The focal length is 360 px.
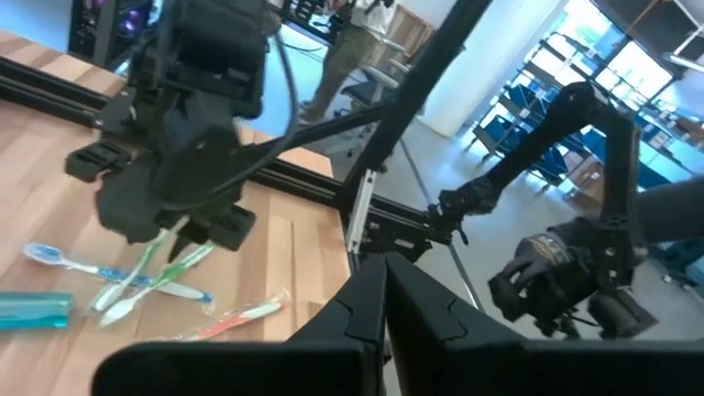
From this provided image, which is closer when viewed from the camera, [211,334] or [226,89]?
[226,89]

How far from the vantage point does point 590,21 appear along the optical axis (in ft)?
14.15

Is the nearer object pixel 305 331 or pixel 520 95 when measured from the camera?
pixel 305 331

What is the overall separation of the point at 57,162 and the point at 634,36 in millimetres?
5773

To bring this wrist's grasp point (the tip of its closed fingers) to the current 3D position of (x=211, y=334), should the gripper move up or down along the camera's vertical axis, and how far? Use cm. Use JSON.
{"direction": "down", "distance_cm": 12.9}

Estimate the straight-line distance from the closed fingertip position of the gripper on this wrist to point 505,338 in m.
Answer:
0.06

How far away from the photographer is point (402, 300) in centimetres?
8.1

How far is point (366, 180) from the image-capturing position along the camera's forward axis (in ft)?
2.14

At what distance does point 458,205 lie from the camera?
0.76 metres

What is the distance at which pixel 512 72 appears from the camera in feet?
14.25

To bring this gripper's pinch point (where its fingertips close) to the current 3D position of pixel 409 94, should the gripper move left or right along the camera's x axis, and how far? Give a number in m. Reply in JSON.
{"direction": "right", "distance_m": 0.078}

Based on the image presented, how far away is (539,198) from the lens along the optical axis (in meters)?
4.87

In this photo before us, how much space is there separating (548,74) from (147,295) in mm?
5120

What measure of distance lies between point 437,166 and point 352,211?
322.7 centimetres

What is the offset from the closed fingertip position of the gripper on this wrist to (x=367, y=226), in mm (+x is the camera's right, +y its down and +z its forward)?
(18, 32, 625)

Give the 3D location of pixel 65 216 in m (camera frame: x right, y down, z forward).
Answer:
(-0.335, 0.017, 0.408)

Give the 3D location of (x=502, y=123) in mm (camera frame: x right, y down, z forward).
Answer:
(1923, -1010, 4618)

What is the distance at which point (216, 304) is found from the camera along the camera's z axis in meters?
0.42

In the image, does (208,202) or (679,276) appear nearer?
(208,202)

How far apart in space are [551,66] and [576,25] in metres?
0.52

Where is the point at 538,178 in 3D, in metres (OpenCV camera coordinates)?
(2.678, -0.329, 5.157)

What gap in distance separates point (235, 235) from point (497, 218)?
3614 mm

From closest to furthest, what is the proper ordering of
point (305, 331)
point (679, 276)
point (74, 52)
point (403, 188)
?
point (305, 331)
point (74, 52)
point (403, 188)
point (679, 276)

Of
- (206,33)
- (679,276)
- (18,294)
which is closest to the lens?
(206,33)

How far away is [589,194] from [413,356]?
5.98 meters

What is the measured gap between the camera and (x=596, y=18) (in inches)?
168.74

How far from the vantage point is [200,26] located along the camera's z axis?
0.858 ft
